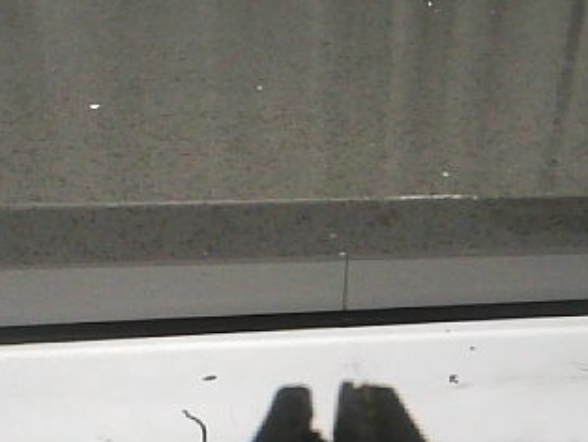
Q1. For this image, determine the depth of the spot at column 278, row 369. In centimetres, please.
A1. The camera is 55.8 centimetres from the spot at column 278, row 369.

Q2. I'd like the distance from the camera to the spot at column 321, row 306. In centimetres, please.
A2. Depth: 59.4 centimetres.

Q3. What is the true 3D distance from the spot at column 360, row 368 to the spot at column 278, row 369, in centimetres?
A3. I get 5.1 centimetres.

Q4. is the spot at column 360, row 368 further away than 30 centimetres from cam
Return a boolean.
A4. true

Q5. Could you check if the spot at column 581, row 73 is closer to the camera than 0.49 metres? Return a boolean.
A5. false

